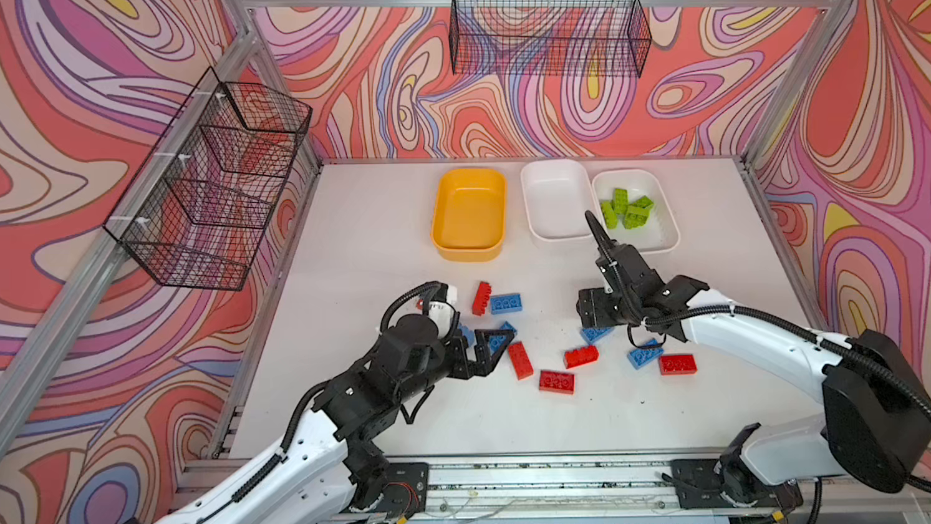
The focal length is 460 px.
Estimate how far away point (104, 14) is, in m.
0.63
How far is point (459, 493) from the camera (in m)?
0.75
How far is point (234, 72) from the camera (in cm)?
86.7
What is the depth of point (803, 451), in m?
0.54
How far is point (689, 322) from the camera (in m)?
0.59
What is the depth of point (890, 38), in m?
0.82
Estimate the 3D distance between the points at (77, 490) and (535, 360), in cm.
66.6
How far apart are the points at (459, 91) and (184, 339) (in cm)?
75.3
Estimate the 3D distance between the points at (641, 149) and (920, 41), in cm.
61.4
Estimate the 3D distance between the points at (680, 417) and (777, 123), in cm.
78.3
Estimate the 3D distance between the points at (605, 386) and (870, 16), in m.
0.86
